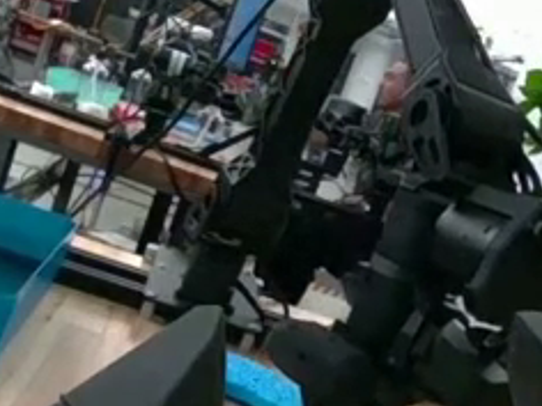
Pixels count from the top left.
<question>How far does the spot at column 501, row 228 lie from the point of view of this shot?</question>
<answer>41 centimeters.</answer>
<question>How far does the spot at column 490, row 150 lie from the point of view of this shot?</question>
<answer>47 centimeters.</answer>
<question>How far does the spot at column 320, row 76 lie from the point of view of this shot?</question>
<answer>70 centimeters.</answer>
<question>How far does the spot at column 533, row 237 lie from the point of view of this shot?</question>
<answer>41 centimeters.</answer>
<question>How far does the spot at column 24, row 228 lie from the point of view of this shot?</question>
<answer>76 centimeters.</answer>
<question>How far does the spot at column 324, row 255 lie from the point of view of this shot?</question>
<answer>79 centimeters.</answer>
